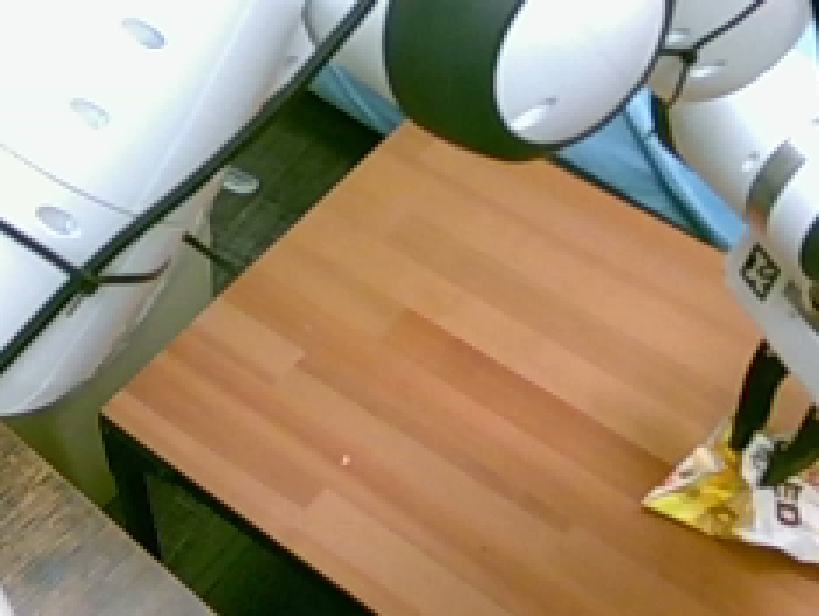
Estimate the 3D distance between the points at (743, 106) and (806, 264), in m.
0.096
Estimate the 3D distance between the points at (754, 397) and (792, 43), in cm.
45.6
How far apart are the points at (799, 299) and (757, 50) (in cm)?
39.6
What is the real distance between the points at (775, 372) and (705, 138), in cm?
23.7
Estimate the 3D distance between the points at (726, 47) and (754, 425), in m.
0.500
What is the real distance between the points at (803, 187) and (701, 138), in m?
0.074
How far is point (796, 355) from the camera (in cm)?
91.9
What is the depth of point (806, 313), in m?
0.910
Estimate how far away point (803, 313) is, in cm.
91.2
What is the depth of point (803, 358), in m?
0.912
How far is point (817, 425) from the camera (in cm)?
91.1
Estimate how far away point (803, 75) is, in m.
0.788
